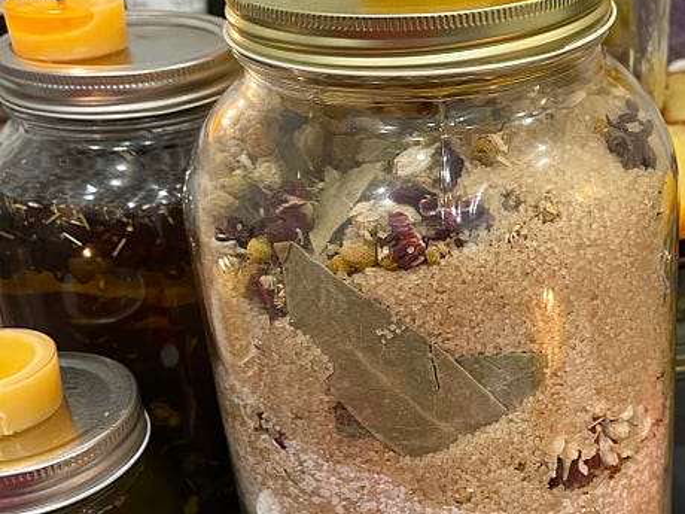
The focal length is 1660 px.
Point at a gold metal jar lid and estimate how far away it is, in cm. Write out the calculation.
Pixel: (417, 12)
Opposite edges: (227, 18), (611, 3)
Apparent size = sqrt((611 - 227)^2 + (18 - 3)^2) = 384 px
Real size ≈ 10.5 cm
Distance from the camera = focal length * real size / apparent size = 1660 * 10.5 / 384 = 45.4 cm
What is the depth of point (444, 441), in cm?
47.4
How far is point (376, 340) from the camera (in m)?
0.46
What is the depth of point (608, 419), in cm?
49.6
